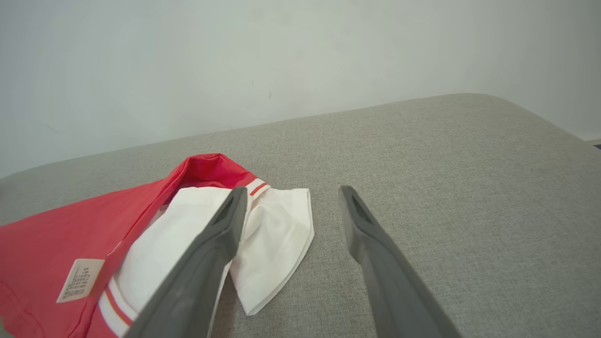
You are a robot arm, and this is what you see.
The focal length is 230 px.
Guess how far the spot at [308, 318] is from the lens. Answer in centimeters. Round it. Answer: 15
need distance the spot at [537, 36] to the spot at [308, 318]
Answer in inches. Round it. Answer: 29
